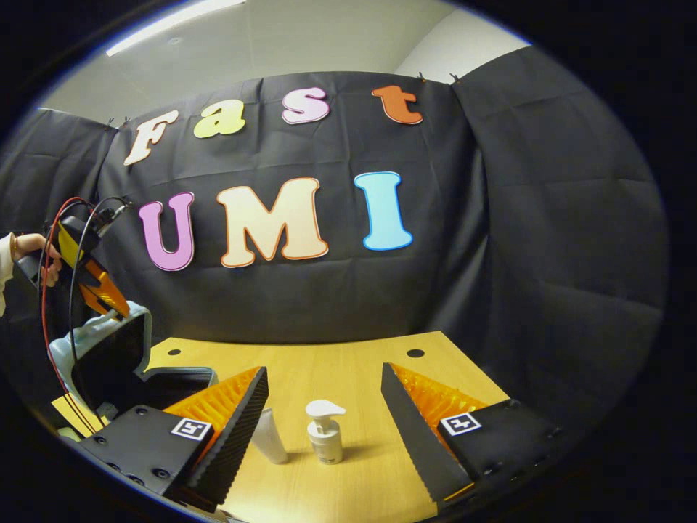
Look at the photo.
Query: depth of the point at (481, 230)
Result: Somewhere near 83.2 cm.
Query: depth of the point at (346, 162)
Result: Somewhere near 79.2 cm.
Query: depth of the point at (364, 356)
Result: Somewhere near 68.8 cm.
